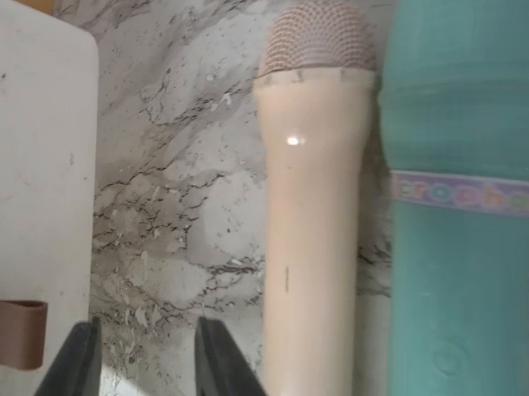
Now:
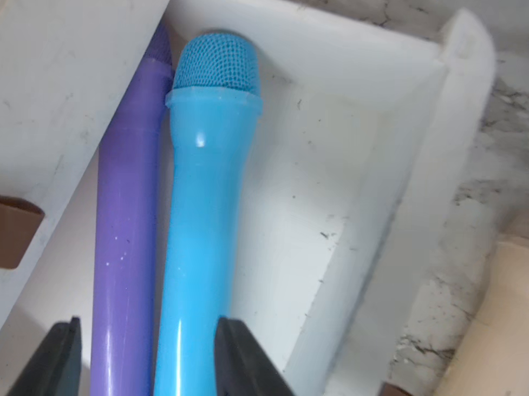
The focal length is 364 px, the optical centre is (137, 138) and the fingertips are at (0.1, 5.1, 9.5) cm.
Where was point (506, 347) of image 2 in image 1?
[280, 216]
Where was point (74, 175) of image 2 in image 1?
out of view
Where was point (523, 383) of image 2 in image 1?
[301, 248]
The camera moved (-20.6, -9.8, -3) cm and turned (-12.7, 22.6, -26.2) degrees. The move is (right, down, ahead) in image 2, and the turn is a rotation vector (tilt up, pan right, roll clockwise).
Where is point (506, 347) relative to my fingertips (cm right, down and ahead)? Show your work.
Same point in image 1: (280, 216)
Lens distortion: small
Corrected for the turn = (280, 216) rotated by (12.7, -22.6, 26.2) degrees = (105, 153)
Shift in x = 105 − 506 = -401 px
Pixels from centre = 105 − 137 = -32 px
Depth = (focal length × move right − pixels from centre × move ahead) / shift = (364 × (-20.6) − (-32) × (-3)) / (-401) = (-7498.4 − 96) / (-401) = -7594.4 / (-401) = 18.9 cm
Right of the camera ≈ 19.3 cm
Down from the camera ≈ 10.1 cm
From the fingertips = (right, down, depth) − fingertips = (19.3, 10.1, 18.9) − (0.1, 5.1, 9.5) = (19.2, 5.0, 9.4) cm
Would the fingertips close on that exact spot? no
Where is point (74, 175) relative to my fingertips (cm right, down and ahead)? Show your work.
Same point in image 1: out of view, so can't triangulate
Estimated depth ≈ 15.7 cm
Right of the camera = (x − centre x) × depth / focal length = (74 − 137) × 15.7 / 364 = -2.7 cm
Down from the camera = (y − centre y) × depth / focal length = (175 − 138) × 15.7 / 364 = 1.6 cm
From the fingertips = (right, down, depth) − fingertips = (-2.7, 1.6, 15.7) − (0.1, 5.1, 9.5) = (-2.8, -3.5, 6.2) cm
Would the fingertips close on that exact spot? no
